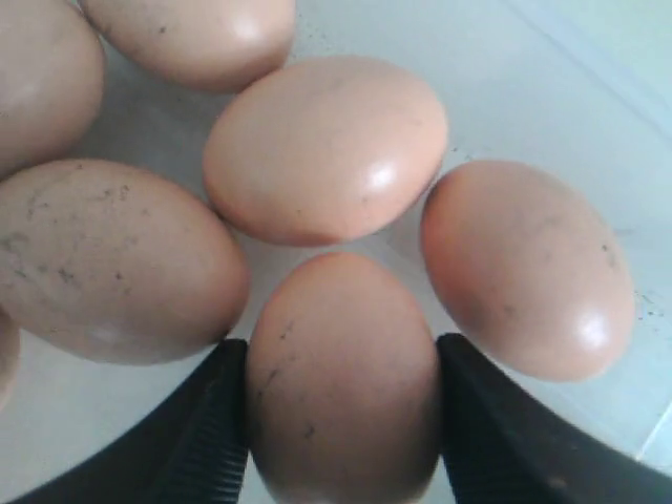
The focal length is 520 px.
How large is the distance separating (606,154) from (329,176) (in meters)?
0.110

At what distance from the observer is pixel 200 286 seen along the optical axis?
10.6cm

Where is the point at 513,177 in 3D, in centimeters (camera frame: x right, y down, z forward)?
(4.2, -1.2, 12.0)

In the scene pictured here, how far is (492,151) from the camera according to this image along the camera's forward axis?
6.52 inches

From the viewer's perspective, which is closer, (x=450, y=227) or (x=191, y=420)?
(x=191, y=420)

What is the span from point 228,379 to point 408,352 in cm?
3.4

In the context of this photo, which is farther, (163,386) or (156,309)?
(163,386)

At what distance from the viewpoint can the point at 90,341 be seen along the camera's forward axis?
0.103 meters

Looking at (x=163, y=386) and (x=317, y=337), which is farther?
(x=163, y=386)

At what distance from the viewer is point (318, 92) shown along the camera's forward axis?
0.368 feet

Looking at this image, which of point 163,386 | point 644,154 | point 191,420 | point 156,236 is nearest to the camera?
point 191,420

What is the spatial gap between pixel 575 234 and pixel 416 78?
0.050m

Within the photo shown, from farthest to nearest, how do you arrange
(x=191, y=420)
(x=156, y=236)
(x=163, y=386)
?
(x=163, y=386) → (x=156, y=236) → (x=191, y=420)

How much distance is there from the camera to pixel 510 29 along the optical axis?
169 mm

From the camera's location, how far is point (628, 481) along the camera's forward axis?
6.3 centimetres

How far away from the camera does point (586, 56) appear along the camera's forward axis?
17.3 centimetres

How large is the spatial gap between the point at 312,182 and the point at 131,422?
0.090m

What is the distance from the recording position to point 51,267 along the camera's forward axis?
101 mm

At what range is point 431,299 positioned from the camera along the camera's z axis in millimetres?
160

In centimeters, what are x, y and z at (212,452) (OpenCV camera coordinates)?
(-2.0, 3.7, 8.8)

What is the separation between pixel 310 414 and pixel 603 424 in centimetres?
12.1

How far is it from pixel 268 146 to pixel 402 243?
0.208 ft

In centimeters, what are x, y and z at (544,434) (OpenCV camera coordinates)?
(3.1, 3.0, 7.6)
